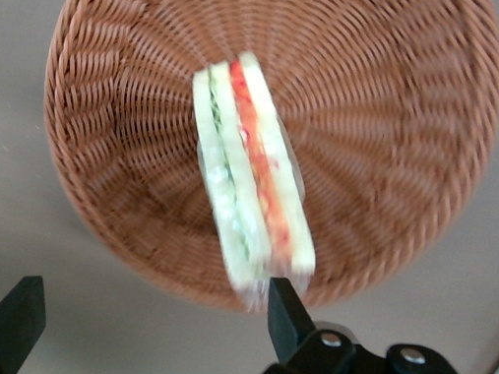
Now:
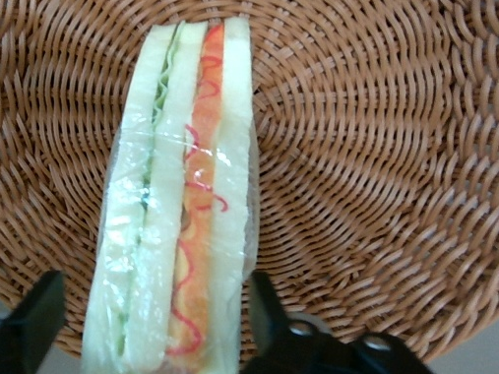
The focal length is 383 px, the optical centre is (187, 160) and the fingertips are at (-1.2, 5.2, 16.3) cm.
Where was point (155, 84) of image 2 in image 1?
[210, 108]
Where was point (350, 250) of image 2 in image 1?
[369, 177]
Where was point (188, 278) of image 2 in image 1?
[272, 210]
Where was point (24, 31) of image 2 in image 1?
[109, 102]
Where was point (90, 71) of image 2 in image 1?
[159, 113]
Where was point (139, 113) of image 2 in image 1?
[207, 128]
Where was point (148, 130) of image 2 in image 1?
[216, 136]
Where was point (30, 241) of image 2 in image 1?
[152, 237]
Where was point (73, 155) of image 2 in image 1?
[162, 172]
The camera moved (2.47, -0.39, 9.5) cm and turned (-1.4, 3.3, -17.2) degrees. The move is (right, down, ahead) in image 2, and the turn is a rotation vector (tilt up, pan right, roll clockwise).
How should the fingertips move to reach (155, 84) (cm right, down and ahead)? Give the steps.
Same point in image 1: (210, 108)
Lens distortion: small
Without the rotation = (210, 108) rotated by (1.4, -3.3, 17.2) degrees = (204, 105)
Disparity in x = 204 - 155 = 49 px
Pixels from centre = 204 - 187 = 17 px
Depth = (focal length × move right - pixels from centre × move ahead) / disparity = (383 × 2.47 - 17 × 9.5) / 49 = (946.01 - 161.5) / 49 = 784.51 / 49 = 16.0 cm
Right of the camera = (x - centre x) × depth / focal length = (155 - 187) × 16.0 / 383 = -1.3 cm
Down from the camera = (y - centre y) × depth / focal length = (84 - 160) × 16.0 / 383 = -3.2 cm
From the fingertips = (right, down, depth) - fingertips = (-1.3, -3.2, 16.0) - (-1.2, 5.2, 16.3) = (-0.1, -8.4, -0.3) cm
Between the fingers? no
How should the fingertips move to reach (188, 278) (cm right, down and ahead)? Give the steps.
Same point in image 1: (272, 210)
Lens distortion: small
Without the rotation = (272, 210) rotated by (1.4, -3.3, 17.2) degrees = (232, 220)
Disparity in y = 220 - 278 = -58 px
Pixels from centre = 220 - 160 = 60 px
Depth = (focal length × move down - pixels from centre × move ahead) / disparity = (383 × (-0.39) - 60 × 9.5) / (-58) = (-149.37 - 570) / (-58) = -719.37 / (-58) = 12.4 cm
Right of the camera = (x - centre x) × depth / focal length = (188 - 187) × 12.4 / 383 = 0.0 cm
Down from the camera = (y - centre y) × depth / focal length = (278 - 160) × 12.4 / 383 = 3.8 cm
From the fingertips = (right, down, depth) - fingertips = (0.0, 3.8, 12.4) - (-1.2, 5.2, 16.3) = (1.2, -1.4, -3.9) cm
Between the fingers? no
